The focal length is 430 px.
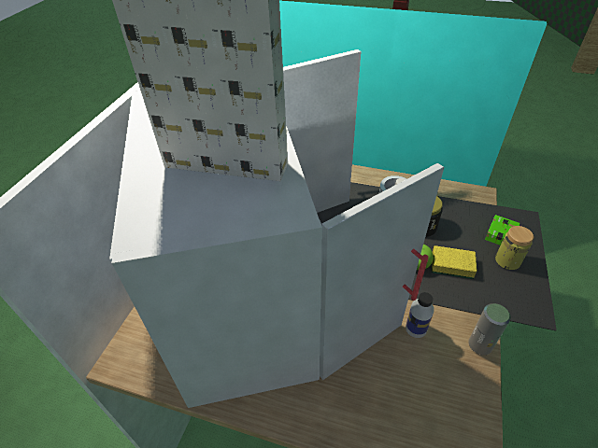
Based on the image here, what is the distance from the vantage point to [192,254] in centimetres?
57.3

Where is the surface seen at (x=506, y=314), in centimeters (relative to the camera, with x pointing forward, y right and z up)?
(87.9, 42.9, -18.6)

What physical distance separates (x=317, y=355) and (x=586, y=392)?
135.0 cm

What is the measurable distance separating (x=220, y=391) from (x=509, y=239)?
0.780m

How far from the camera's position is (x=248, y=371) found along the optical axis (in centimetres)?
83.2

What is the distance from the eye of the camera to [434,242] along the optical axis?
3.938ft

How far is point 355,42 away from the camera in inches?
54.27

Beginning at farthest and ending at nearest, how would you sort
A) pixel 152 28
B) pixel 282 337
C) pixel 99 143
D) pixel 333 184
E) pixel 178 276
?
pixel 333 184
pixel 99 143
pixel 282 337
pixel 178 276
pixel 152 28

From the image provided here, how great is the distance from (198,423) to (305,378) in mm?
859

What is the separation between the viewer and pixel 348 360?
942mm

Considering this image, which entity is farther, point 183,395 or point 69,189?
point 183,395

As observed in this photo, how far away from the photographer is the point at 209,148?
0.647 m

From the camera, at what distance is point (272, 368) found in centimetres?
84.4

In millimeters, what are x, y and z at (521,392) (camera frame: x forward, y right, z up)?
(1613, 845, -639)

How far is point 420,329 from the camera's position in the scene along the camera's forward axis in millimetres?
968

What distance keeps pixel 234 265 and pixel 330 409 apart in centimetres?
45.5

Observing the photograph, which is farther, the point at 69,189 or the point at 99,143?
the point at 99,143
